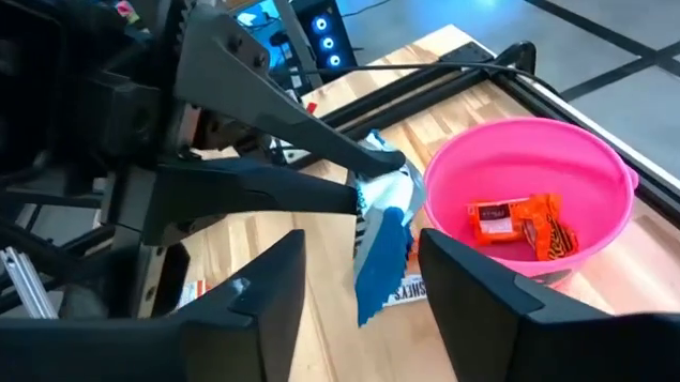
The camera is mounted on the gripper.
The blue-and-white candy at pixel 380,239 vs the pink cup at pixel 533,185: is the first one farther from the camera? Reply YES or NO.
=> NO
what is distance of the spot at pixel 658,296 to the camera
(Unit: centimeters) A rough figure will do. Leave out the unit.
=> 29
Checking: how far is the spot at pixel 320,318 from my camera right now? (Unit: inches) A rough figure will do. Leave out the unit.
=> 15
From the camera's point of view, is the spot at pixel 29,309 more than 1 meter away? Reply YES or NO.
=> NO
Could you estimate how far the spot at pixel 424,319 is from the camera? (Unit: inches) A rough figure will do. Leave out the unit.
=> 14
